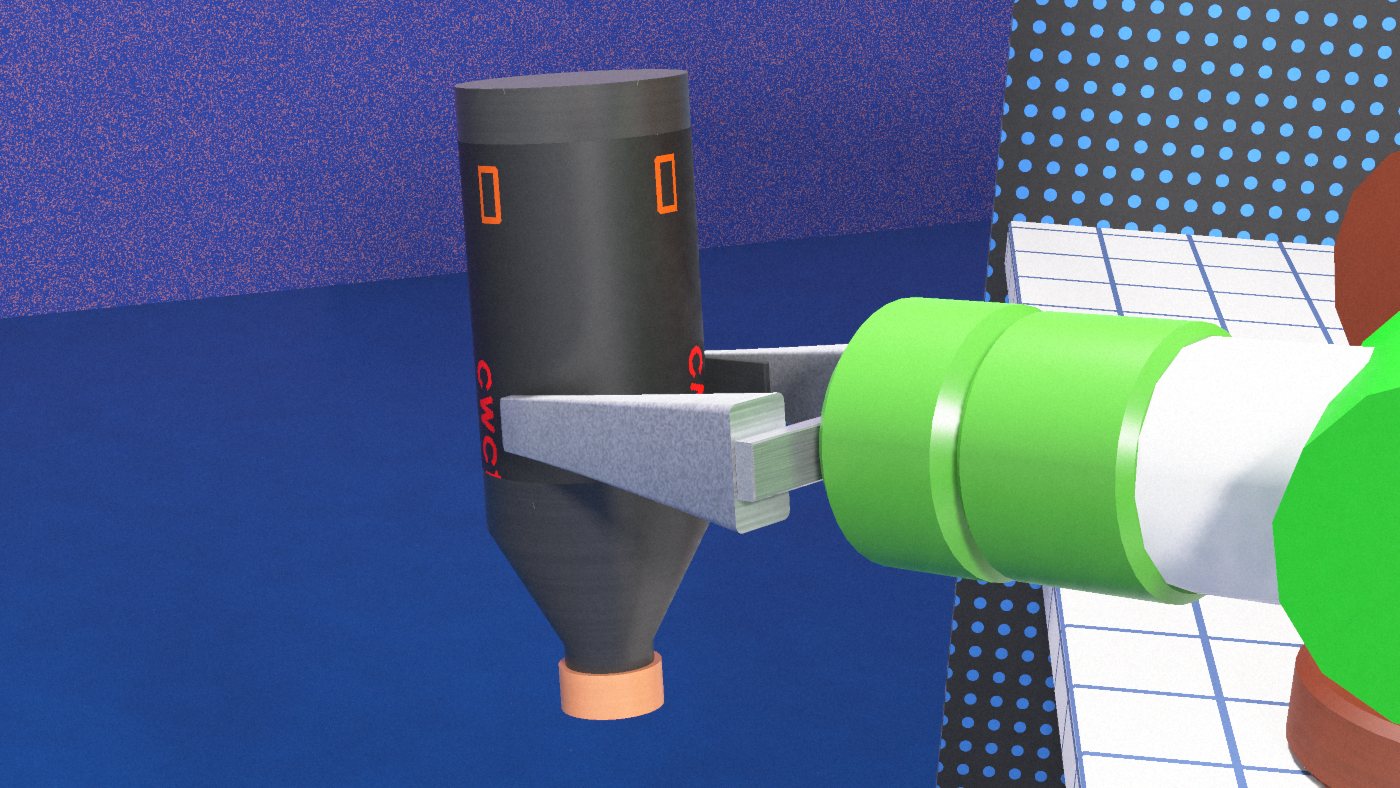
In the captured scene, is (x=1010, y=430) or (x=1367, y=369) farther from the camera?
(x=1010, y=430)

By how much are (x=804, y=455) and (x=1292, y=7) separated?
102.0 centimetres

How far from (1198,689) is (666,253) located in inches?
14.34

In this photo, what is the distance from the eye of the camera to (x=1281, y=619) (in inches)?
40.84

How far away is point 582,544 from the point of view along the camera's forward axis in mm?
706

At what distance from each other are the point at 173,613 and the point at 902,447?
2078 millimetres

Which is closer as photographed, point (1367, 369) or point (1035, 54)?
point (1367, 369)

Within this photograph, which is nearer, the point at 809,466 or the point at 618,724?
the point at 809,466

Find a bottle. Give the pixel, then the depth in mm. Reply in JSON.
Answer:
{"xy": [584, 325], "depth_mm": 695}

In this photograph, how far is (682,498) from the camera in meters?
0.64

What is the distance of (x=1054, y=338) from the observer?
605mm

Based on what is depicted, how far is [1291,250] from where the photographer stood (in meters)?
1.59

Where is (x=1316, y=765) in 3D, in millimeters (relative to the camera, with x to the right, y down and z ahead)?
(215, 130, 895)

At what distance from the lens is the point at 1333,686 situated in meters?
0.89

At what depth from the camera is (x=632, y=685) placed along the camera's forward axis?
0.73 metres

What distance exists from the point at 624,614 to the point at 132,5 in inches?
113.12

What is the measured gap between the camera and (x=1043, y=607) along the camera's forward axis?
1702 millimetres

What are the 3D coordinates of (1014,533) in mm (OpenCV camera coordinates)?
(74, 33, 603)
